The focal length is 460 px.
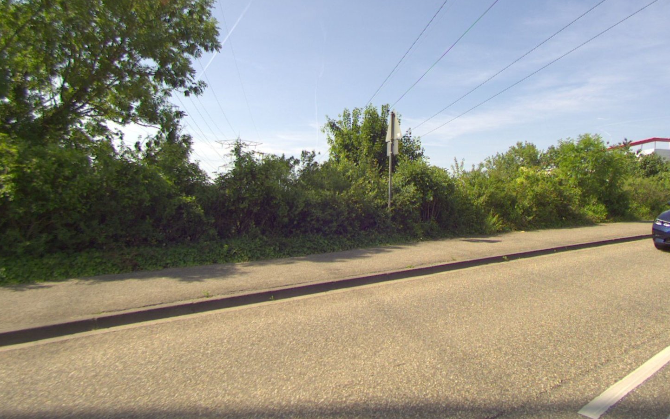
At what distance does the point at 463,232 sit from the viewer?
41.0ft

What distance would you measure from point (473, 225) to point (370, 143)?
389 inches

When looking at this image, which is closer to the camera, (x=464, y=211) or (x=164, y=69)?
(x=164, y=69)

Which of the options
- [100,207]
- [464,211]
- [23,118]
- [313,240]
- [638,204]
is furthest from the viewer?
[638,204]

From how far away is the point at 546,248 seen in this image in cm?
993

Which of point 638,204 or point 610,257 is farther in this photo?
point 638,204

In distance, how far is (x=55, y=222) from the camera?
22.0 feet

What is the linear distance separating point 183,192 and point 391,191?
513cm

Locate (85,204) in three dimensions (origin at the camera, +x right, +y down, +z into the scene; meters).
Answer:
(-3.89, -0.07, 7.11)

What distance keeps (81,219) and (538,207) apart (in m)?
14.1

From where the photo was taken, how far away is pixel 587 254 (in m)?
9.87

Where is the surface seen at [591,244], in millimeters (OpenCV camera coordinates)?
(6013, 785, 11054)

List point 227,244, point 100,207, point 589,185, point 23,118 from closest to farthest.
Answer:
point 100,207 < point 227,244 < point 23,118 < point 589,185

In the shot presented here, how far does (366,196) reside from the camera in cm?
1114

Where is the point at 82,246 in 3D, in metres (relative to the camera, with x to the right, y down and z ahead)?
(-4.01, 0.56, 7.28)

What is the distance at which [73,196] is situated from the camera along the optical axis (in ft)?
22.4

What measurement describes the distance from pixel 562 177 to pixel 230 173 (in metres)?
13.1

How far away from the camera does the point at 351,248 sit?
9554 millimetres

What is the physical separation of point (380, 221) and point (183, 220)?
4535 mm

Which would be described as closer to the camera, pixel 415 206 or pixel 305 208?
pixel 305 208

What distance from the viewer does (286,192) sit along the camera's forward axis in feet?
30.8

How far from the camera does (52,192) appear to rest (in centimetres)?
688

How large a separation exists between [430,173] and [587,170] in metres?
10.0
